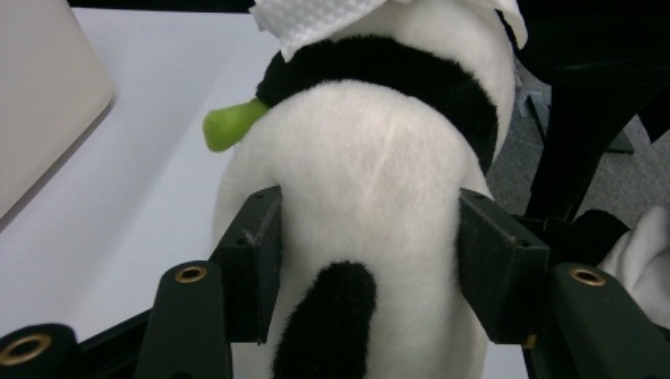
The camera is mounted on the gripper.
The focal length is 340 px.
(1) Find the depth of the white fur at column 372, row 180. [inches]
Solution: 3.5
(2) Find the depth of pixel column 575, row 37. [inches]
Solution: 12.7
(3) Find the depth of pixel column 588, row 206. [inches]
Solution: 41.2
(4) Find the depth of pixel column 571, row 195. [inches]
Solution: 17.8
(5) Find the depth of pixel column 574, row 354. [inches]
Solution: 2.0
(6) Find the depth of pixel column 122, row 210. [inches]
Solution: 9.7
